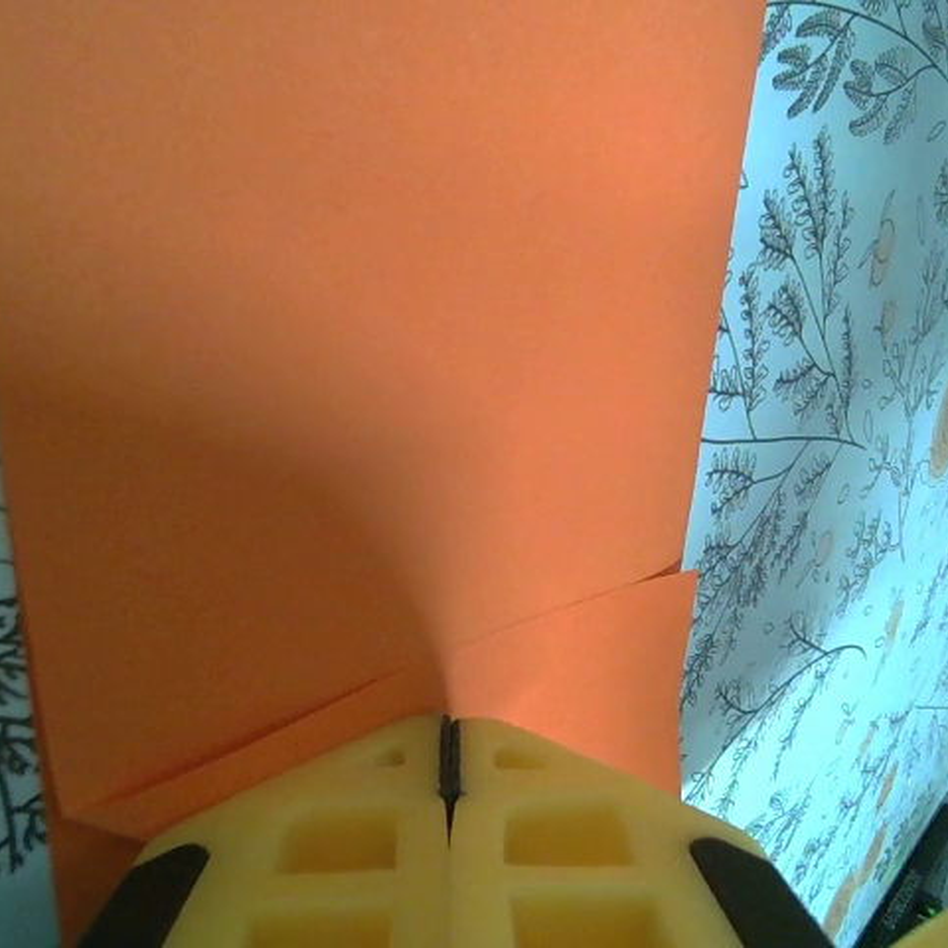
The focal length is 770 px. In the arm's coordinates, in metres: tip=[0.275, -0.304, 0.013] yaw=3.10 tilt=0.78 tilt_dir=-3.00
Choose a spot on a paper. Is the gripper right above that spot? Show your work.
Paper: at (346, 297)
Where the gripper would land: (435, 749)
Gap right in the picture ≈ -0.010 m
Gap up in the picture ≈ 0.056 m
Picture right, in the arm's axes = (cos(yaw), sin(yaw)) = (cos(3.10), sin(3.10)) = (-0.999, 0.042)
Picture up, in the arm's axes = (-sin(yaw), cos(yaw)) = (-0.042, -0.999)
Move = gap right * picture right + gap up * picture up = -0.010 * (-0.999, 0.042) + 0.056 * (-0.042, -0.999) = (0.008, -0.056) m
Target = tip + move = (0.275, -0.304) + (0.008, -0.056) = (0.283, -0.360) m
Distance to move = sqrt(0.008^2 + (-0.056)^2) = 0.057 m
Lined up (within 0.02 m)? 0.057 >= 0.02, so no
